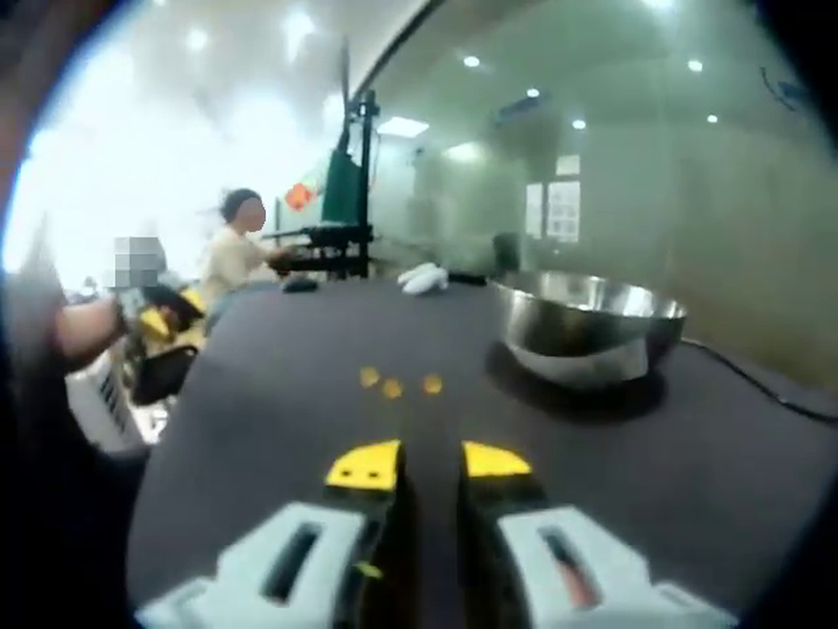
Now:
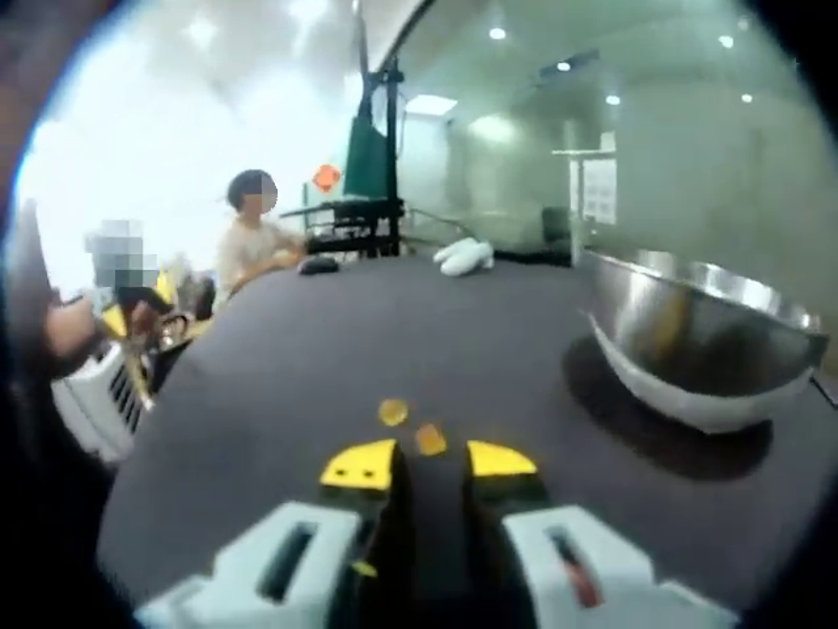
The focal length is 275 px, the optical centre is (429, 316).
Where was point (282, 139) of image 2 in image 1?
[258, 154]
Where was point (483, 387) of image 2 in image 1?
[427, 371]
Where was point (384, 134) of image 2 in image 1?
[358, 164]
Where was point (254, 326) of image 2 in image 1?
[256, 335]
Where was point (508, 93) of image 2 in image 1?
[472, 127]
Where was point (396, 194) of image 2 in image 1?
[366, 220]
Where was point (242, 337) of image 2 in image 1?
[249, 342]
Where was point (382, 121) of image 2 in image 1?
[358, 152]
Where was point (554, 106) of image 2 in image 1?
[511, 142]
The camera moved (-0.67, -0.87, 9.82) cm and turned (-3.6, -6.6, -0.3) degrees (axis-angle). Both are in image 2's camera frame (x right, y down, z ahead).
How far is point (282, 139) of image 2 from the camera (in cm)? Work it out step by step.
Match in image 1: (258, 154)
Lens distortion: too large to triangulate
Depth by eye: about 282.0 cm
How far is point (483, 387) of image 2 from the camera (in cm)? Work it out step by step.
Match in image 1: (427, 371)
Lens distortion: small
Without the rotation = (427, 371) rotated by (3.6, 6.6, 0.3) degrees = (458, 354)
Parallax in y = 354 - 387 = -33 px
Pixels from centre = 354 - 316 = 38 px
Depth = (focal length * move down - pixels from centre * move ahead) / parallax = (275 * (-0.87) - 38 * 9.82) / (-33) = (-239.25 - 373.16) / (-33) = -612.41 / (-33) = 18.6 cm
